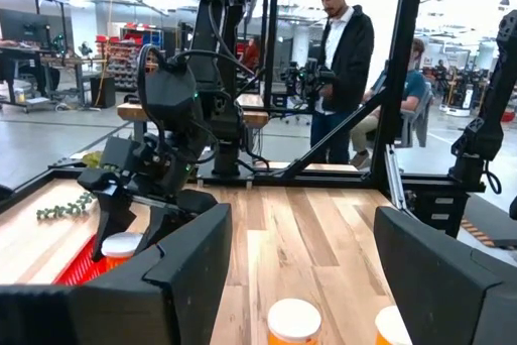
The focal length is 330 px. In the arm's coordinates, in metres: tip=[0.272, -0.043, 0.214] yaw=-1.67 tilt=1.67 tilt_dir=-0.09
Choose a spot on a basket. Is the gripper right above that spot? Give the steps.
Basket: pixel (82, 270)
Going straight down, the gripper lands: below the image
Error right in the image ≈ -0.209 m
Error up in the image ≈ 0.204 m
Image right, in the arm's axes = (cos(yaw), sin(yaw)) = (cos(-1.67), sin(-1.67)) = (-0.099, -0.995)
Image up, in the arm's axes = (-sin(yaw), cos(yaw)) = (0.995, -0.099)
Move = error right × image right + error up × image up = -0.209 × (-0.099, -0.995) + 0.204 × (0.995, -0.099) = (0.224, 0.188) m
New position = tip + move = (0.272, -0.043) + (0.224, 0.188) = (0.496, 0.145) m
Length of the move = √(0.224² + 0.188²) = 0.292 m
Lined up (within 0.02 m)? 0.292 ≥ 0.02, so no
